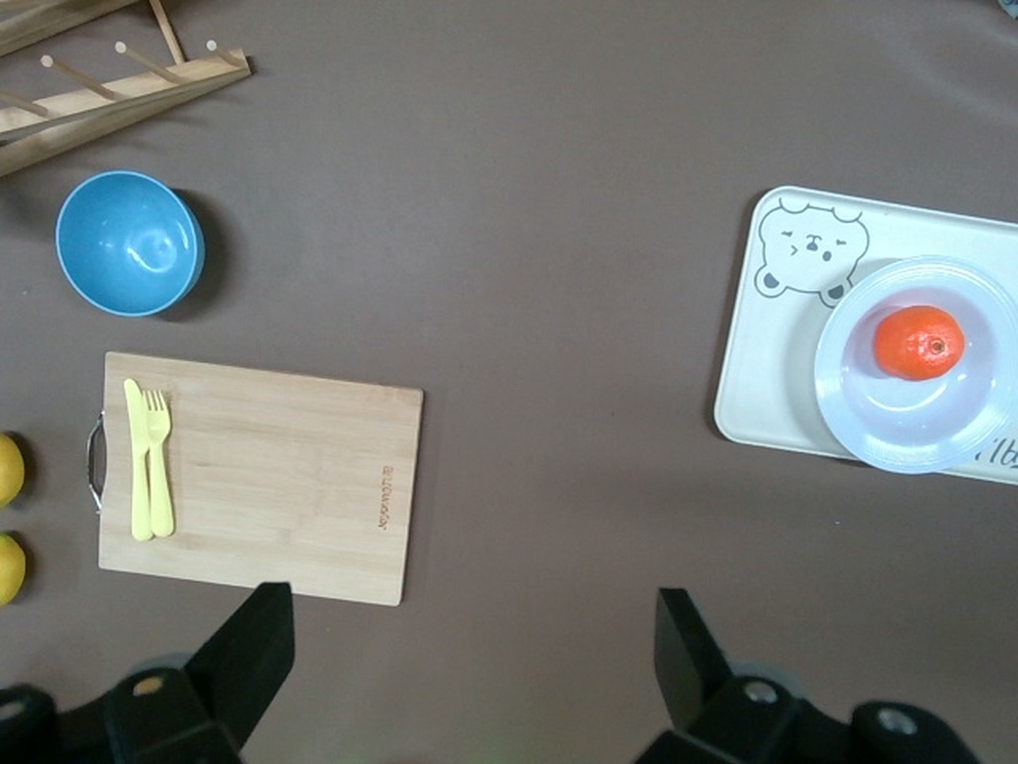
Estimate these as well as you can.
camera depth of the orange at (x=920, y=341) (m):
0.584
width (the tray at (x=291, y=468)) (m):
0.327
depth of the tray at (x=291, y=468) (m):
0.651
